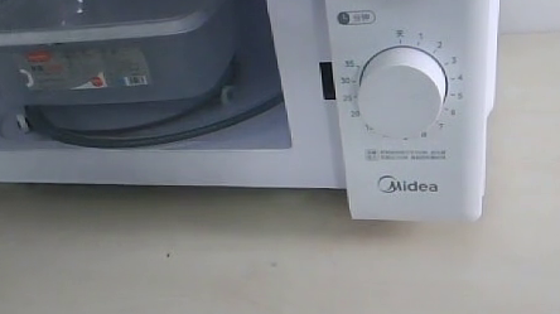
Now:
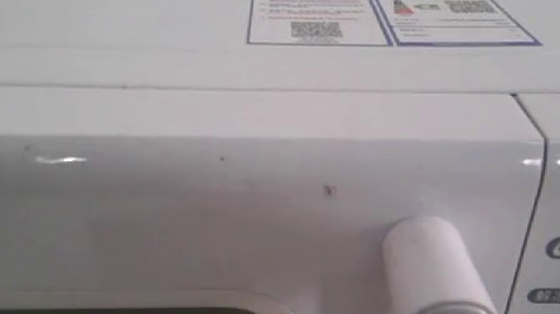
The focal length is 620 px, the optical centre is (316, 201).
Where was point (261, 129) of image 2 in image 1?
out of view
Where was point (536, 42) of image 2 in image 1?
out of view
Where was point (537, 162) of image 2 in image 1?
out of view
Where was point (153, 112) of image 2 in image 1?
out of view
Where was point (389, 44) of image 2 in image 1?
out of view
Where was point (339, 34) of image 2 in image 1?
out of view
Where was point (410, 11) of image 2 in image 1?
out of view
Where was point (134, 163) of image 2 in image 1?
out of view
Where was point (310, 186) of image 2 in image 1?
out of view
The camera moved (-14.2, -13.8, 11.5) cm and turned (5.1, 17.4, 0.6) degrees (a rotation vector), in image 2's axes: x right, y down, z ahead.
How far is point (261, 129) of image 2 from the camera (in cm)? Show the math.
Match in image 1: out of view, so can't triangulate
Depth by eye ~ 14.5 cm
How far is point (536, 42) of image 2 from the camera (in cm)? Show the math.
Match in image 1: out of view, so can't triangulate
Depth by eye ~ 20.0 cm
